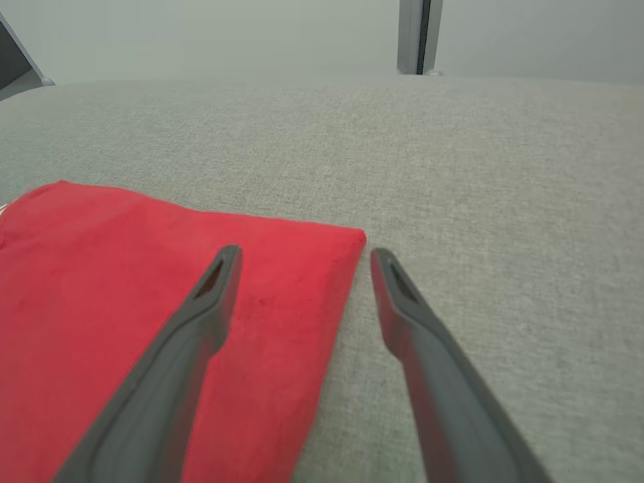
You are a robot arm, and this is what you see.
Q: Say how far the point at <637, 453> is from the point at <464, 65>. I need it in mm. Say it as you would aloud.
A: five hundred ninety-seven millimetres
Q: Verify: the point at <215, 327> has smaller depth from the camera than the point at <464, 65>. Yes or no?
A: yes
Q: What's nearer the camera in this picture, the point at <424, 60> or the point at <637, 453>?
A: the point at <637, 453>
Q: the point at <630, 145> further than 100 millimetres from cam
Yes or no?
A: yes
